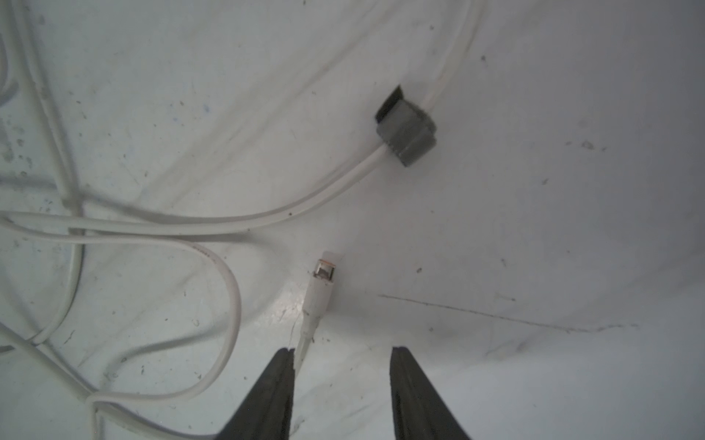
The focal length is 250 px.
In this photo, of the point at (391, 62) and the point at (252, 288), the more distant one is the point at (252, 288).
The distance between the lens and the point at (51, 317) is 14cm.
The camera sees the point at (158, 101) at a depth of 11cm.
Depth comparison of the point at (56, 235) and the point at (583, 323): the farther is the point at (56, 235).
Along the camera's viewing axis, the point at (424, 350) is 11cm out.
